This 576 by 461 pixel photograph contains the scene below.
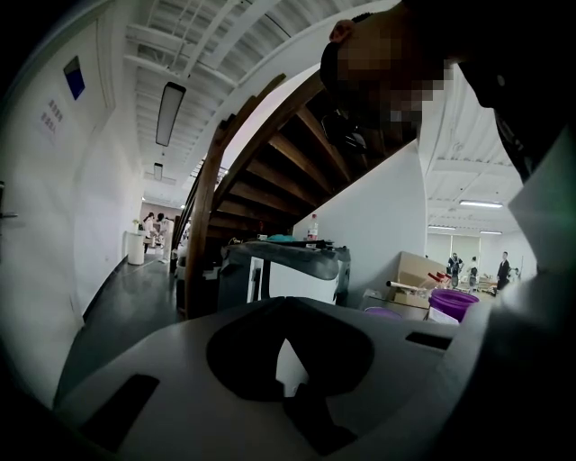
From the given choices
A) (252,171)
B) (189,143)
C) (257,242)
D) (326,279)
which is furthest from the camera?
(189,143)

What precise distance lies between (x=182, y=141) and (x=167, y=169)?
1748 millimetres

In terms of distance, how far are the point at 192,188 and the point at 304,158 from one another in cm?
164.7

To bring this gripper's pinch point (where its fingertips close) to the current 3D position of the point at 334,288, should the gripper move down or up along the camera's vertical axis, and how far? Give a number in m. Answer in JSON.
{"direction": "down", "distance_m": 0.236}

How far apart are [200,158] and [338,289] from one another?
298.0 cm

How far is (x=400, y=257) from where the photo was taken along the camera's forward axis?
1167 mm

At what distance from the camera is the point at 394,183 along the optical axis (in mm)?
1282

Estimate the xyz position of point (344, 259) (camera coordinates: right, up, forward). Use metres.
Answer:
(0.553, -0.272, 1.191)

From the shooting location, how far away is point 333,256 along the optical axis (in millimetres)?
641

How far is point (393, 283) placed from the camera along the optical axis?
27.54 inches

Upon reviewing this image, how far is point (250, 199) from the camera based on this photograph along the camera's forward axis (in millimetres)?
1301

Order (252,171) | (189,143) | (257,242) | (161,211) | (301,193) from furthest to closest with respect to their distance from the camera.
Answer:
(161,211), (189,143), (301,193), (252,171), (257,242)

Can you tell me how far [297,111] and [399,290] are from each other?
1.372m

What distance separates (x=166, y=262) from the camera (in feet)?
9.075

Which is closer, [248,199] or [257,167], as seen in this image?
[257,167]

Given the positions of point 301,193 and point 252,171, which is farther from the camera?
point 301,193

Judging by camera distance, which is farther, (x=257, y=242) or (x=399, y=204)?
(x=399, y=204)

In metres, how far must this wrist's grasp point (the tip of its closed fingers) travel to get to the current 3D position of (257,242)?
0.677

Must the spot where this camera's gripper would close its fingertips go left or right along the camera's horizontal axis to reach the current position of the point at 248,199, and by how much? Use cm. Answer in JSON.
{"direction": "left", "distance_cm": 36.4}

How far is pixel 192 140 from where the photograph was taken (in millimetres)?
1844

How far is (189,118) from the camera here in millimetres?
1322

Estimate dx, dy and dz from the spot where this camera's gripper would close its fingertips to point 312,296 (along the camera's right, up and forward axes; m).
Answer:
(0.109, -0.225, 0.422)

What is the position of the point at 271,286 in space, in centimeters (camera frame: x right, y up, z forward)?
(-5.9, -24.7, 57.1)

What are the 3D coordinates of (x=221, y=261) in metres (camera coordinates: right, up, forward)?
(-0.830, -0.410, 1.679)

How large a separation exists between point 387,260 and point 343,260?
61.7cm

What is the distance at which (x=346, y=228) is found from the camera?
160.6 centimetres

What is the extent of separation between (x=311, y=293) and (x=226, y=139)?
1.467 meters
